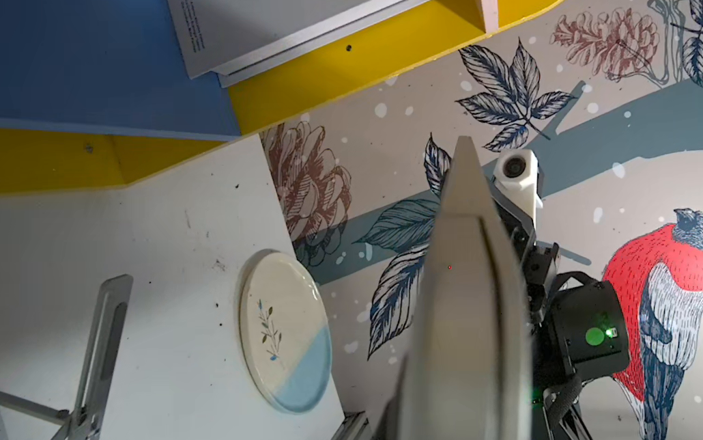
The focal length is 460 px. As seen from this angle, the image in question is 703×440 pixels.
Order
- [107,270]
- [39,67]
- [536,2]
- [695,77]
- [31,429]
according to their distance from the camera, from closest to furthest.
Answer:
[39,67], [536,2], [31,429], [107,270], [695,77]

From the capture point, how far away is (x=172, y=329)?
539 millimetres

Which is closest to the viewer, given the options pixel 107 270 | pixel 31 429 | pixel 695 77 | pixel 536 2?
pixel 536 2

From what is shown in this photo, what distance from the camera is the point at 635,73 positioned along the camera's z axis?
648 millimetres

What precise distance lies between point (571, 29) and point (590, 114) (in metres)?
0.137

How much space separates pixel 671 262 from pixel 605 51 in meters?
0.337

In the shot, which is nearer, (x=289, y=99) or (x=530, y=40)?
(x=289, y=99)

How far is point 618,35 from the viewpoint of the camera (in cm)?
65.2

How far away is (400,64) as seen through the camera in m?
0.413

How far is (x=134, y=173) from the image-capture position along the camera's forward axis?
1.698 feet

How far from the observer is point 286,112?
1.495 ft

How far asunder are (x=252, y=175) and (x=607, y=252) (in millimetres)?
578

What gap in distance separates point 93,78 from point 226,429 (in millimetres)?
376

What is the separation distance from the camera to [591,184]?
2.269 ft

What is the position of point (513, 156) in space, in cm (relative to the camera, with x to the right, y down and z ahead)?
(14.8, -5.4, 39.8)

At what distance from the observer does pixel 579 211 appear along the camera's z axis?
2.305 ft

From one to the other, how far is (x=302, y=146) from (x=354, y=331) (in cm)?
32.5

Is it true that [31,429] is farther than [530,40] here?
No

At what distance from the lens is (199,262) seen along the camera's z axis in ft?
1.976

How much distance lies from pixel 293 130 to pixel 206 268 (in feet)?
1.122

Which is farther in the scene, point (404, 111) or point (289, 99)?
point (404, 111)

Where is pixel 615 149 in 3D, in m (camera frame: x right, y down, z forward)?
(0.427, -0.104, 0.672)

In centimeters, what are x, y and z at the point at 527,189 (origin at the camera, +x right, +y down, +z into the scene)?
(15.6, -2.5, 38.7)
